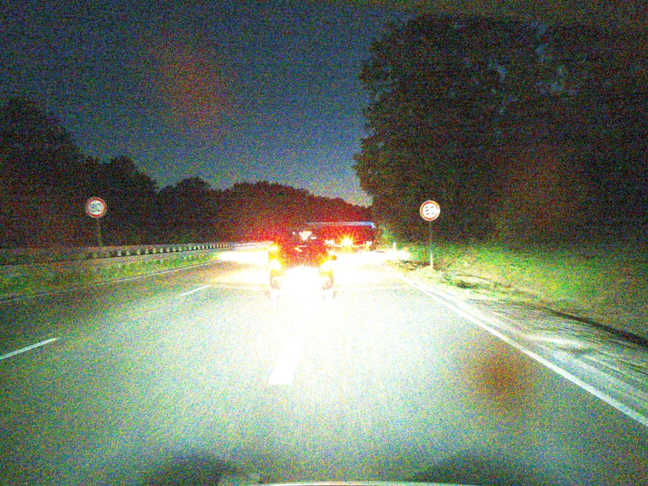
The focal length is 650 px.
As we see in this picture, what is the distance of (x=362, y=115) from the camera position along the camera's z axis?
4816 cm

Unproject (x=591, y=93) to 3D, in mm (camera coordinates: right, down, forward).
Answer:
(10665, -5687, 25951)

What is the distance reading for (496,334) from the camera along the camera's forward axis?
10987 millimetres

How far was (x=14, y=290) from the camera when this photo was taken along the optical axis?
17690mm

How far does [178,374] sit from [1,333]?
15.0 feet

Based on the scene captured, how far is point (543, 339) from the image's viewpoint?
33.6 feet

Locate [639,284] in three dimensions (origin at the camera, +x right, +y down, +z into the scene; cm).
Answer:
(794, 99, 1639)

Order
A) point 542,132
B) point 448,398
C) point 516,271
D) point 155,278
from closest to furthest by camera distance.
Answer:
point 448,398 < point 516,271 < point 155,278 < point 542,132

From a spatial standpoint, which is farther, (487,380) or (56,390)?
(487,380)

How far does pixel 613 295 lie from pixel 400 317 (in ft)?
21.8

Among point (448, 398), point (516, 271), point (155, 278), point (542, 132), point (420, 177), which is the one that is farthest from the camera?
point (420, 177)

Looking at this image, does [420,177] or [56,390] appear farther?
[420,177]

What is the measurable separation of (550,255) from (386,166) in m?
19.5

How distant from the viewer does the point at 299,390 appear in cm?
682

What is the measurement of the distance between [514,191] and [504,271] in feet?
33.4

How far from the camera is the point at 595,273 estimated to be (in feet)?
58.8

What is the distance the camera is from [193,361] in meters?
8.38

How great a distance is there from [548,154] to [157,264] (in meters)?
22.2

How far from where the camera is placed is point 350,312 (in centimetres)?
1408

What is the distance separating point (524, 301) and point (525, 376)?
9633mm

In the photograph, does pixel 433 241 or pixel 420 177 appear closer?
pixel 433 241

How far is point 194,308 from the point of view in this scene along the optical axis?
1465cm

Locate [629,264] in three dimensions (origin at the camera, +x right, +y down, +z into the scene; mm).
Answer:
(8442, 572, 17974)
